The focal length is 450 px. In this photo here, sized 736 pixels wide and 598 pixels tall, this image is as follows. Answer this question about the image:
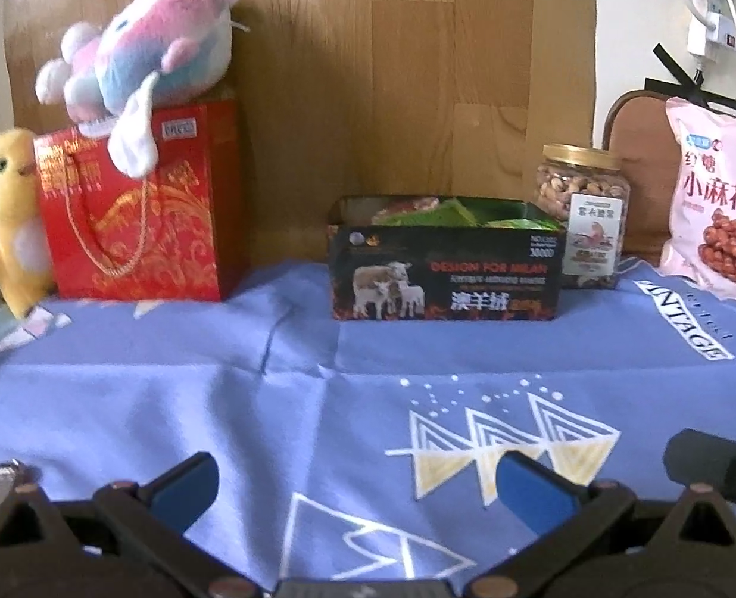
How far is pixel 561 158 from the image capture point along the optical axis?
1.398 ft

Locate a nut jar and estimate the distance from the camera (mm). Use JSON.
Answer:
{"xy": [585, 212], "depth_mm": 419}

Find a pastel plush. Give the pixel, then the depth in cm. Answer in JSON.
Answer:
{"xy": [150, 51], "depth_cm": 30.7}

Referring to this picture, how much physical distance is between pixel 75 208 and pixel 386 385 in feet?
1.193

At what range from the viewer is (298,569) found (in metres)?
0.174

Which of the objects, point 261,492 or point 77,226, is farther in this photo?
point 77,226

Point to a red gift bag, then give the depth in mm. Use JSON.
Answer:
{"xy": [138, 212], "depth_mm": 388}

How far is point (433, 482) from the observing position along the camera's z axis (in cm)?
22.2

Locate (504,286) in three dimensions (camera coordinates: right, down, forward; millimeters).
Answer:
(117, -12, 371)

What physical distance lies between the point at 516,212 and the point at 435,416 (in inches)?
11.29

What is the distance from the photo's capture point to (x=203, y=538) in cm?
18.7

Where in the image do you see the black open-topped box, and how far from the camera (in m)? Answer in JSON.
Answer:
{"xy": [445, 277], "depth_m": 0.369}

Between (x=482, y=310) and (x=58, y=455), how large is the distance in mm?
354

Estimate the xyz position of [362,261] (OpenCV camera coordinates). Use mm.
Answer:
(-5, -31, 366)

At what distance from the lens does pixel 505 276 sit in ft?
1.203

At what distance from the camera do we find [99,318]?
38.3 centimetres

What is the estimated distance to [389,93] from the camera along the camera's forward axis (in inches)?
18.25

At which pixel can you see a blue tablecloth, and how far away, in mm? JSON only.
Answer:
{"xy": [174, 373], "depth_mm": 307}

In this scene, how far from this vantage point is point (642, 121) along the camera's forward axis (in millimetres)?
449

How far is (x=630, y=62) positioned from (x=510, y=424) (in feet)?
1.588

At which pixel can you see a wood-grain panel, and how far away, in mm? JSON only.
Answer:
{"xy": [412, 63], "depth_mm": 445}

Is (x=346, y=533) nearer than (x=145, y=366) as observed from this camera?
Yes

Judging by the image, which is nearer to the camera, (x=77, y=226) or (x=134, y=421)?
(x=134, y=421)
